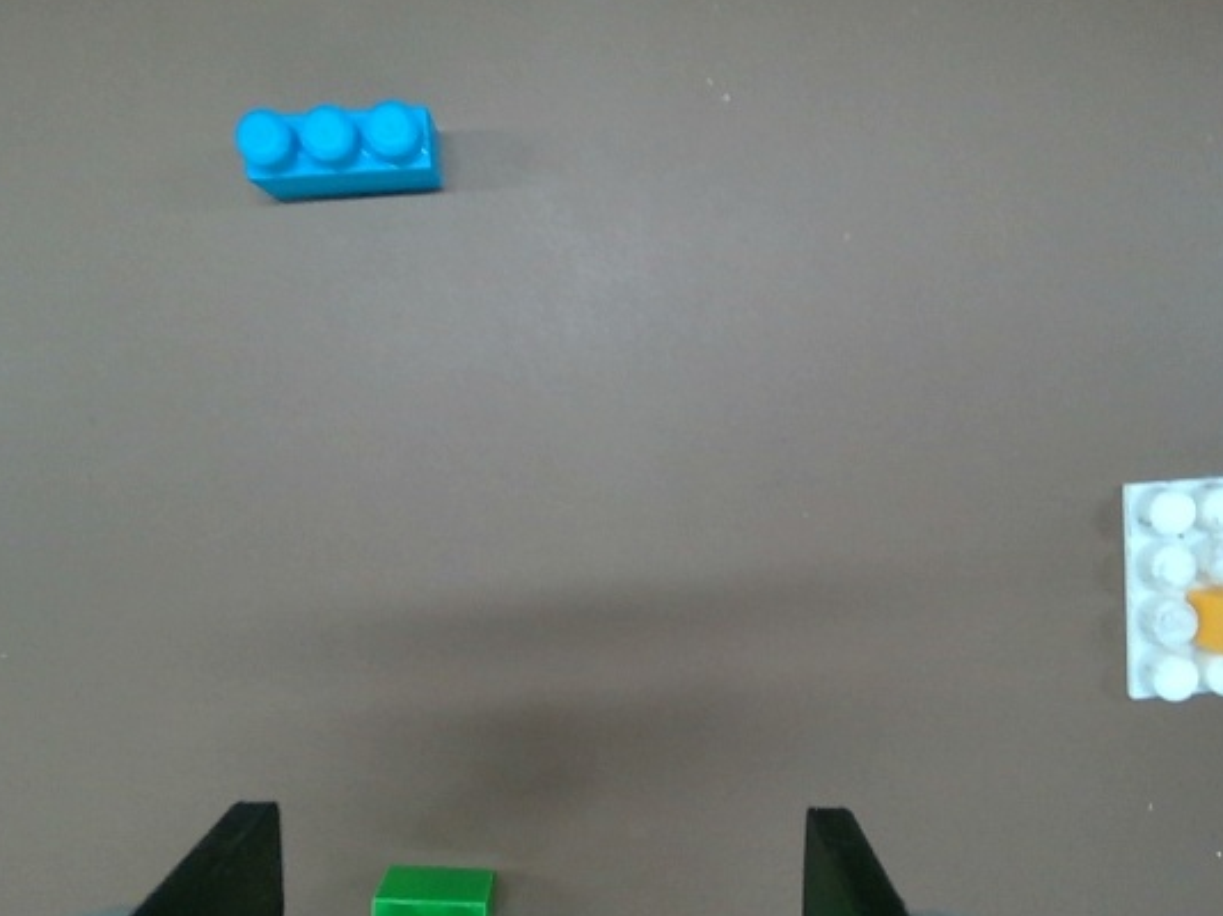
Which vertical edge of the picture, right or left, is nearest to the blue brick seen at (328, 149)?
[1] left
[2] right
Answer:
1
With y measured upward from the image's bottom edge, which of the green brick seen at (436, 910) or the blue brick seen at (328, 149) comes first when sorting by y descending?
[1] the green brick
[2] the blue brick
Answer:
2
